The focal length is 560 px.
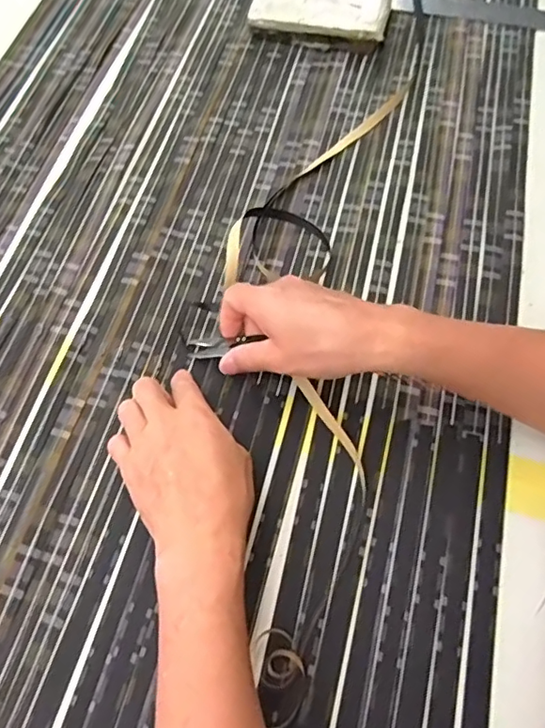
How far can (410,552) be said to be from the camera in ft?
1.269

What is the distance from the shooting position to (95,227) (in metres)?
0.496

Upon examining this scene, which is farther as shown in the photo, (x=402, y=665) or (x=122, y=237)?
(x=122, y=237)

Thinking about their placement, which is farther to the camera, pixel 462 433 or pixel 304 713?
pixel 462 433

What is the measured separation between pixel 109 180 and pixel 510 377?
38.8 cm

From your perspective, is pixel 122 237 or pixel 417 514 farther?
pixel 122 237

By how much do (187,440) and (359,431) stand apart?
0.458 feet

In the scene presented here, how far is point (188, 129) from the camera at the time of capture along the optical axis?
1.797 ft

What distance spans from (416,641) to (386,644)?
1.9 centimetres

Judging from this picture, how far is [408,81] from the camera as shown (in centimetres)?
58.1

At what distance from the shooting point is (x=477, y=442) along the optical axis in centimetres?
41.8

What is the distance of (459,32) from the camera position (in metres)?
0.615

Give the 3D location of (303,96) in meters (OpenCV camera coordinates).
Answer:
(0.029, -0.272, 0.570)

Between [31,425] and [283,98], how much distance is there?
0.403 meters

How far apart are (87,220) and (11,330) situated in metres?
0.125

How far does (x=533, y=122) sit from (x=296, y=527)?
44.6 centimetres

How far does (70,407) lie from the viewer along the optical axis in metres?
0.423

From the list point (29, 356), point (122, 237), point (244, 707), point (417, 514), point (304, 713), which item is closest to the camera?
point (244, 707)

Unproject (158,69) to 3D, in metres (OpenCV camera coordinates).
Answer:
(-0.123, -0.314, 0.582)

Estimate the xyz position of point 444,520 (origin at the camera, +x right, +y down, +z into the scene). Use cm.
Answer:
(11.6, 10.7, 39.5)

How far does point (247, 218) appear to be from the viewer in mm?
481

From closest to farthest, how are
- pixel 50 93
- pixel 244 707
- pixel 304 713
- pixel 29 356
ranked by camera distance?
pixel 244 707
pixel 304 713
pixel 29 356
pixel 50 93

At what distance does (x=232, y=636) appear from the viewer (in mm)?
285
